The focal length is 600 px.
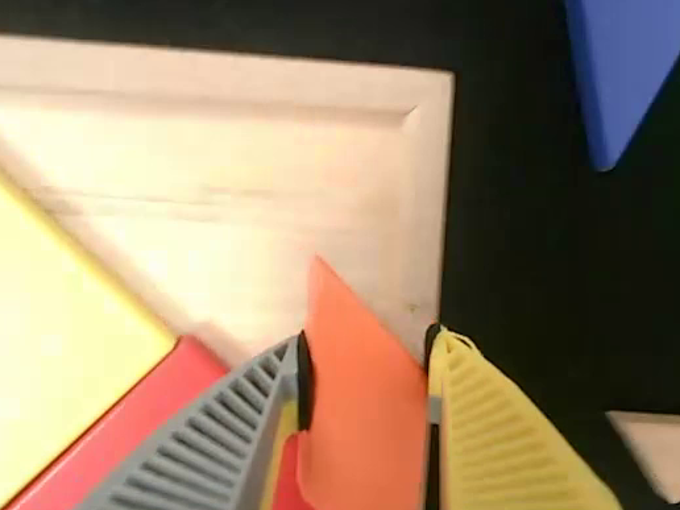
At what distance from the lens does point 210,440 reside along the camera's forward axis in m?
0.095

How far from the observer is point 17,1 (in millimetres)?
125

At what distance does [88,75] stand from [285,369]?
0.073m

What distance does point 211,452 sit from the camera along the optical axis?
0.303 ft

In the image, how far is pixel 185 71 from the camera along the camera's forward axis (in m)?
0.129

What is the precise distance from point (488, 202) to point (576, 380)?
5.5 cm

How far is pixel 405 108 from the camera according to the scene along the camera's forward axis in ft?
0.456

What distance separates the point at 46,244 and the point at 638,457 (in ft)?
0.532

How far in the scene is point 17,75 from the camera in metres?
0.124

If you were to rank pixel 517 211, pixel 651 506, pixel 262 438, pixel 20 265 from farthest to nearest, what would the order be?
pixel 651 506 > pixel 517 211 > pixel 20 265 > pixel 262 438

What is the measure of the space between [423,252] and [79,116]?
3.24 inches

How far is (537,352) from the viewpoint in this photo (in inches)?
6.17

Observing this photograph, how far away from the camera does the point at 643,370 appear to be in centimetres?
16.3

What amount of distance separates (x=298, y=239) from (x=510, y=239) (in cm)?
5.3

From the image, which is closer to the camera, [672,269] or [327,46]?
[327,46]

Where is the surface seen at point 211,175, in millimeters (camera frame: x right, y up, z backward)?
(-29, 18, -134)

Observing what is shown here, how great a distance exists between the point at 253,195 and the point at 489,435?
7.3cm

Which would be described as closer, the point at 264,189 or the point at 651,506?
the point at 264,189

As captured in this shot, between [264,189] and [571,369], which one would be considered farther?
[571,369]

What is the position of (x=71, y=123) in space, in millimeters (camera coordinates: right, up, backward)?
(-56, 28, -128)

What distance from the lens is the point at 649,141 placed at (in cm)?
15.2

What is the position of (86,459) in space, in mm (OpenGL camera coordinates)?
(-58, -47, -138)

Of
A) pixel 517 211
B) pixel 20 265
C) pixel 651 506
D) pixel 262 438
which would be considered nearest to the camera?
pixel 262 438
